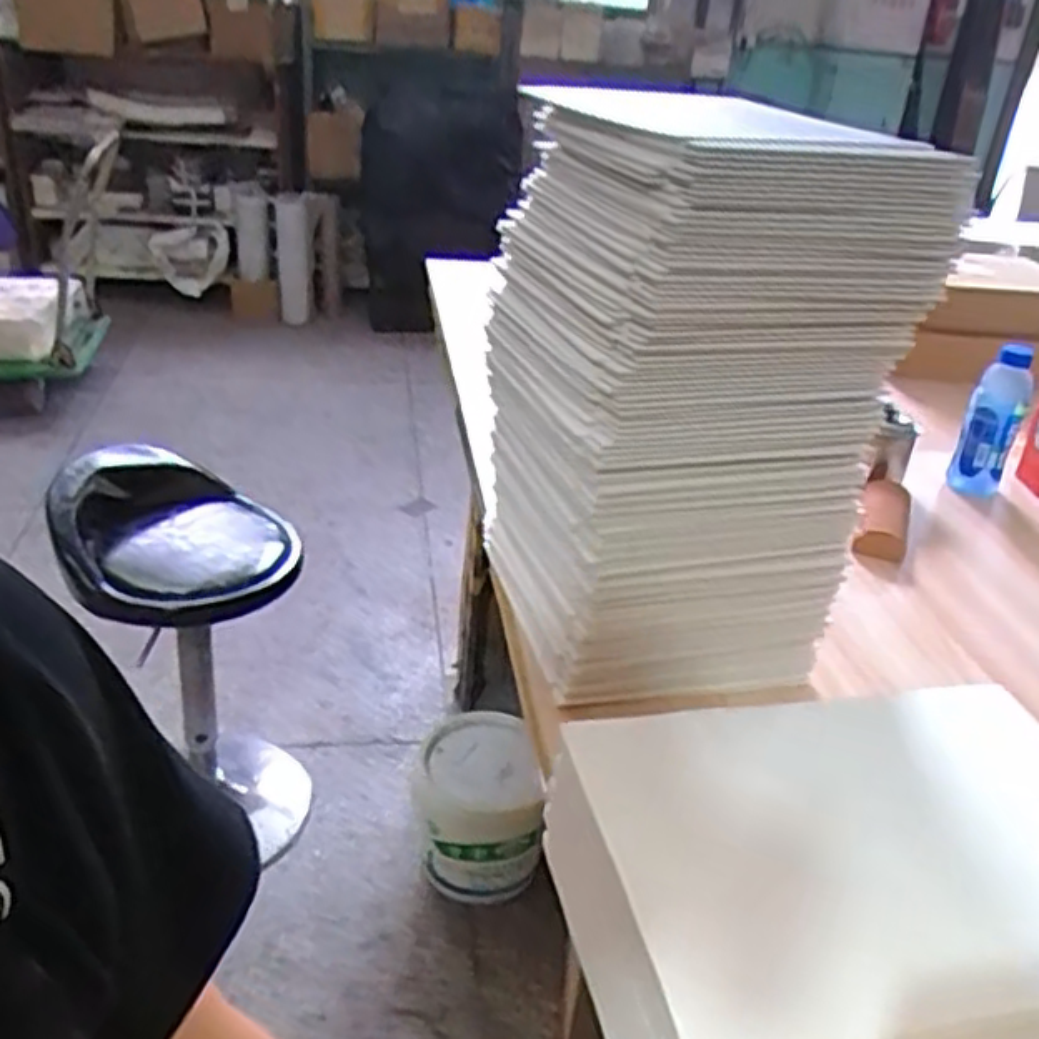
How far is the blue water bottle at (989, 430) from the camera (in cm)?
131.7
